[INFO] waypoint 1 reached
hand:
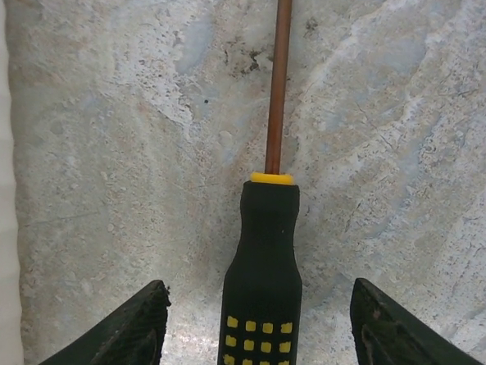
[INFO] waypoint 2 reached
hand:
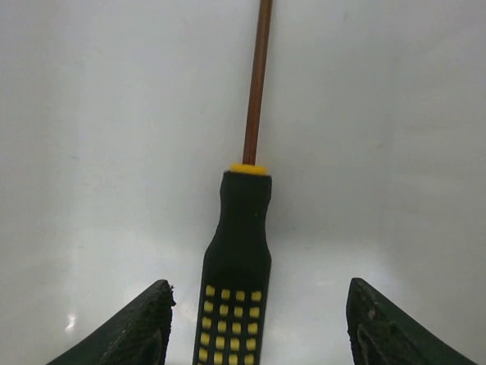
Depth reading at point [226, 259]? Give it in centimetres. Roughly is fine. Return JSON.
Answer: {"answer_cm": 11}
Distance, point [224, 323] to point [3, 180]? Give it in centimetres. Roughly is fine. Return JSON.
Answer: {"answer_cm": 12}
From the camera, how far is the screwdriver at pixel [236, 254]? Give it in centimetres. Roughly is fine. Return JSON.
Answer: {"answer_cm": 11}
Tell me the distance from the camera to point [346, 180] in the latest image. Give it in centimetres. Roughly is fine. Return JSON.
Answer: {"answer_cm": 13}
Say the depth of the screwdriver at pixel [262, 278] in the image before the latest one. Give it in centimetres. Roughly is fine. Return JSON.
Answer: {"answer_cm": 9}
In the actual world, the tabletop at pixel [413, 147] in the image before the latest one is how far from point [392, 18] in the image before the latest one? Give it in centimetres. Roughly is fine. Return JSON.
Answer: {"answer_cm": 5}
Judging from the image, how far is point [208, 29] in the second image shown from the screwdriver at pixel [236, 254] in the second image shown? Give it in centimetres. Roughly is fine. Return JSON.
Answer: {"answer_cm": 9}
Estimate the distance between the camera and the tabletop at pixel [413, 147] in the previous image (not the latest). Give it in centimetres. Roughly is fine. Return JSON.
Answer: {"answer_cm": 11}
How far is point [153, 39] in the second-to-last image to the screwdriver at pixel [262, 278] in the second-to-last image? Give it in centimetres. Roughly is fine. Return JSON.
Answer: {"answer_cm": 9}
